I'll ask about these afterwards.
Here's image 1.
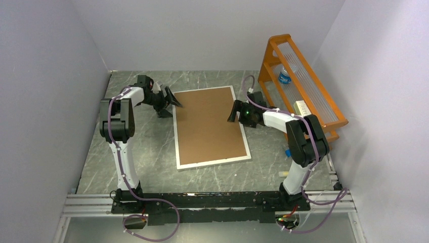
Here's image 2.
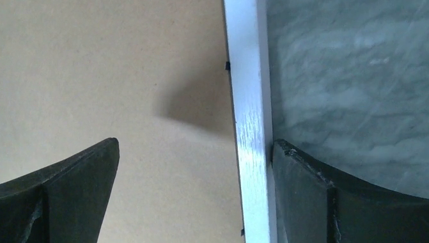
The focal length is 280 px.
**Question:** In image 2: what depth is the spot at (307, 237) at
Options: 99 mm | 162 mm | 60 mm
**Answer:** 99 mm

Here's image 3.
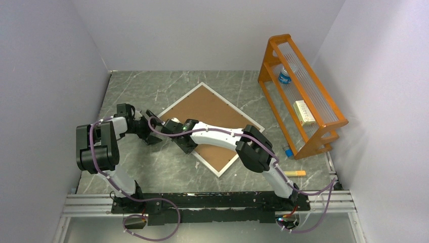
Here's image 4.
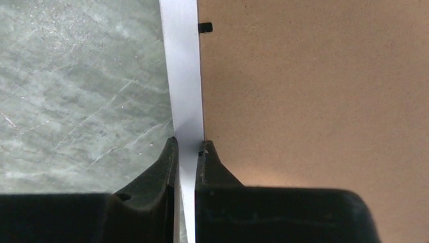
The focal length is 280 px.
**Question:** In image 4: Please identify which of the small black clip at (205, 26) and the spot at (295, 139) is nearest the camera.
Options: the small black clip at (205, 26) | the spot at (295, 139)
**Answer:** the small black clip at (205, 26)

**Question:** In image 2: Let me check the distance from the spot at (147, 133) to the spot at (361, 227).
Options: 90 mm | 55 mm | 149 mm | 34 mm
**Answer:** 149 mm

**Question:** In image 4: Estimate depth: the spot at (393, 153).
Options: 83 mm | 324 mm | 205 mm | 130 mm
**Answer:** 205 mm

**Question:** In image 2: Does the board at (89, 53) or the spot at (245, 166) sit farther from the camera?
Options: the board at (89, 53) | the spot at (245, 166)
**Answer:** the board at (89, 53)

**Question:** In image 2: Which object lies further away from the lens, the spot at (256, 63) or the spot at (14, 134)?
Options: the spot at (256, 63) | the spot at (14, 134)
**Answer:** the spot at (14, 134)

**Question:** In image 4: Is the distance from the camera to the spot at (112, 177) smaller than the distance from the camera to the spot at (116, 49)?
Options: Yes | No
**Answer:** No

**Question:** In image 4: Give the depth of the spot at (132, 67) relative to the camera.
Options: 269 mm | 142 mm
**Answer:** 142 mm

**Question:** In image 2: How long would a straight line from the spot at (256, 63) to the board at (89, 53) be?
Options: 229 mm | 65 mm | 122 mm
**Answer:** 122 mm

